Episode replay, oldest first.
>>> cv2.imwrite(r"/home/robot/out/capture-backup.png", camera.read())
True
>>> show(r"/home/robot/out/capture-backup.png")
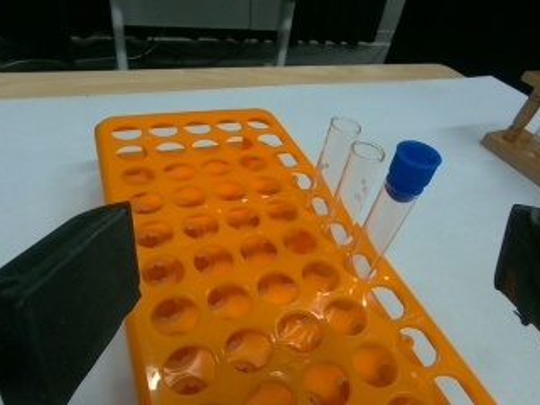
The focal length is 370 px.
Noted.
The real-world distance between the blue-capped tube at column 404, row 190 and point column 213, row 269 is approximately 9 cm.
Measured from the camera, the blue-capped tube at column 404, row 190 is 14 cm away.
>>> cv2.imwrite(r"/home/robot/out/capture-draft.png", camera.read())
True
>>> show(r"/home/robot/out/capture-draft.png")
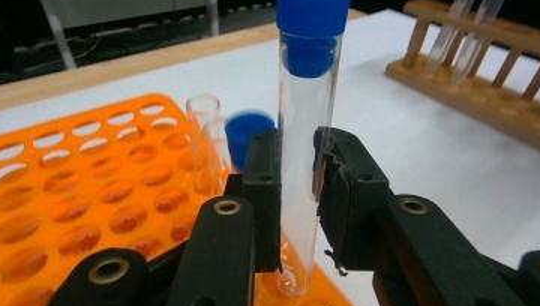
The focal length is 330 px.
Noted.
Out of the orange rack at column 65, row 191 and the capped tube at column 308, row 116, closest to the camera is the capped tube.
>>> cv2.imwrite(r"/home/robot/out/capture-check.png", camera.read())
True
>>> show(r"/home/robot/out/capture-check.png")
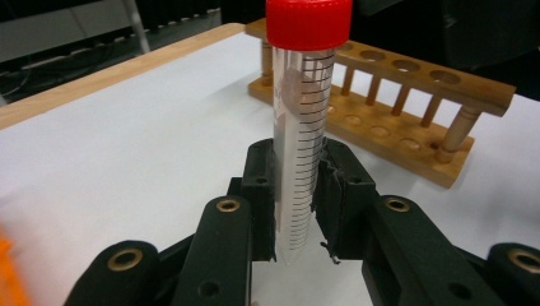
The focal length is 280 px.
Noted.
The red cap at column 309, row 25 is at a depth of 6 cm.
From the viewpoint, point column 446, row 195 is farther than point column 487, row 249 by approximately 4 cm.
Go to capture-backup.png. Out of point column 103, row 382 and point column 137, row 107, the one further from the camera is point column 137, row 107.
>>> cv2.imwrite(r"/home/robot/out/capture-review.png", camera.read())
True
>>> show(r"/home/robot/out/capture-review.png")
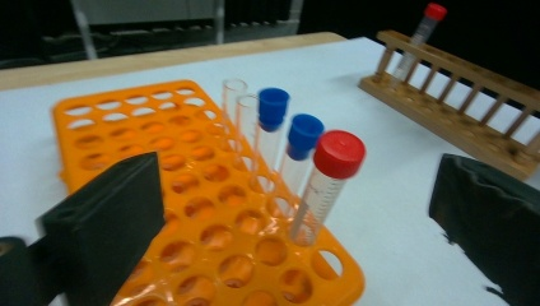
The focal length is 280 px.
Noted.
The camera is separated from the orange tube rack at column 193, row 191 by 18 cm.
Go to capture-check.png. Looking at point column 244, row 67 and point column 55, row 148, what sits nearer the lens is point column 55, row 148.
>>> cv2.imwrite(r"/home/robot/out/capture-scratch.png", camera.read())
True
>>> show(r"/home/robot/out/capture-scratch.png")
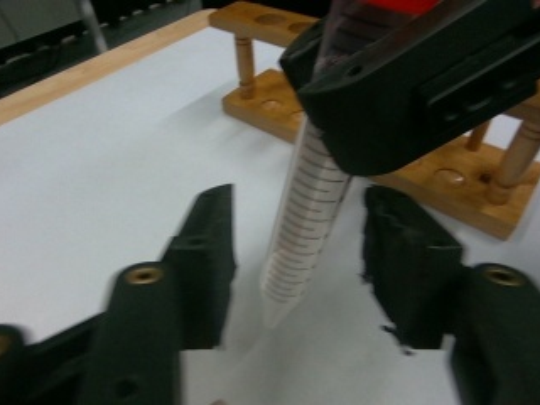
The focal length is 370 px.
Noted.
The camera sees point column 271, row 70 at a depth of 35 cm.
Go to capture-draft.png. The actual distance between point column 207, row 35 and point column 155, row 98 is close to 192 cm.
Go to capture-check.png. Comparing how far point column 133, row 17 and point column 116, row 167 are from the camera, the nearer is point column 116, row 167.
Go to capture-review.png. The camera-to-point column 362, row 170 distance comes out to 29 cm.
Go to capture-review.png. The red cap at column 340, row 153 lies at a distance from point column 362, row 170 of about 19 cm.
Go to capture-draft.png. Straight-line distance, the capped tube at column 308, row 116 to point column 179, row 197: 12 cm.
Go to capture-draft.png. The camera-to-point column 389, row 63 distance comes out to 39 cm.
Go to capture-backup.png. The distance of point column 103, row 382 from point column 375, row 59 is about 259 cm.
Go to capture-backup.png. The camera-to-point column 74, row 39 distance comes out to 187 cm.
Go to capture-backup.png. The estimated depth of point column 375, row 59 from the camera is 241 cm.
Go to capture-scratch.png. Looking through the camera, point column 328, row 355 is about 18 cm away.
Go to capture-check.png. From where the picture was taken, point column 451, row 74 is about 22 cm away.
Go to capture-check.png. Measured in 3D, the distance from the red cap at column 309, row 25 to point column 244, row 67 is 36 cm.
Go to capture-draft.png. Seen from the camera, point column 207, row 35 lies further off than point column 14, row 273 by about 187 cm.
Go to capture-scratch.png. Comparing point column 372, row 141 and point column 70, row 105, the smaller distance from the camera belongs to point column 372, row 141.
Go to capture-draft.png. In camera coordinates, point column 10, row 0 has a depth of 153 cm.
